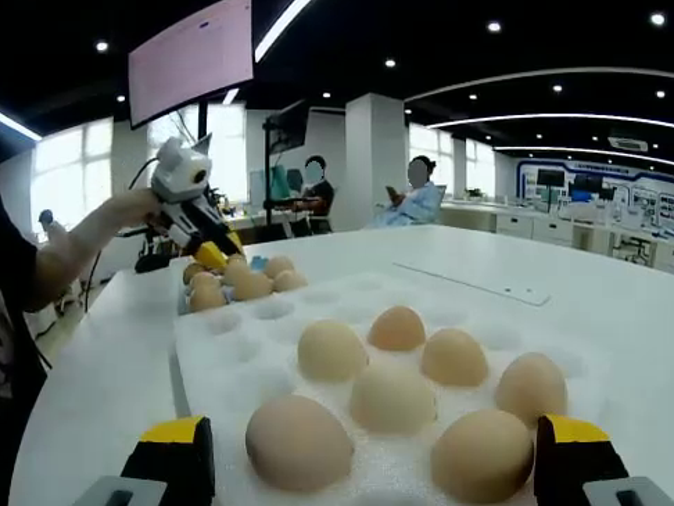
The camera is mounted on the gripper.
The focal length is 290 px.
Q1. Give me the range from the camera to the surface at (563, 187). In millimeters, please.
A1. approximately 4367 millimeters

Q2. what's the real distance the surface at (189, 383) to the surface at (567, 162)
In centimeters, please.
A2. approximately 784.4 centimeters

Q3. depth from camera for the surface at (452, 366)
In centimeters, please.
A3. approximately 15.0 centimeters

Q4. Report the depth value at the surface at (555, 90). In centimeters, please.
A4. approximately 303.1 centimeters

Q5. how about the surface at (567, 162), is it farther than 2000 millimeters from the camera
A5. yes

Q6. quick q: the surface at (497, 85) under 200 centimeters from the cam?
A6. no

